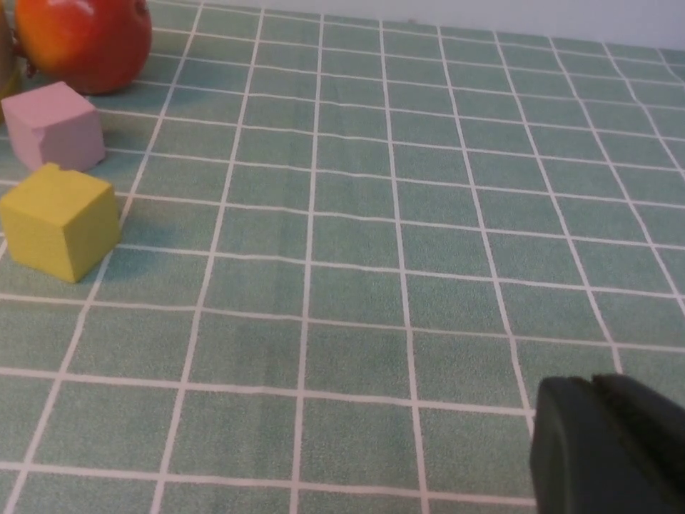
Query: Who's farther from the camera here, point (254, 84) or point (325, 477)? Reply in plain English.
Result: Of point (254, 84) and point (325, 477), the more remote from the camera is point (254, 84).
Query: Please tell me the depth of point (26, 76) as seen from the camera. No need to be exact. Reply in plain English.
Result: From where the picture was taken, point (26, 76) is about 41 cm away.
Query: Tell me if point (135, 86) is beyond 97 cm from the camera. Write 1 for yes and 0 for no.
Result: 0
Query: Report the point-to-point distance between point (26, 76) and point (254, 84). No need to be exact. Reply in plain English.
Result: distance from point (26, 76) to point (254, 84) is roughly 14 cm
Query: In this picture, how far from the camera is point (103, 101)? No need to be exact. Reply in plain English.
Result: Looking through the camera, point (103, 101) is about 41 cm away.
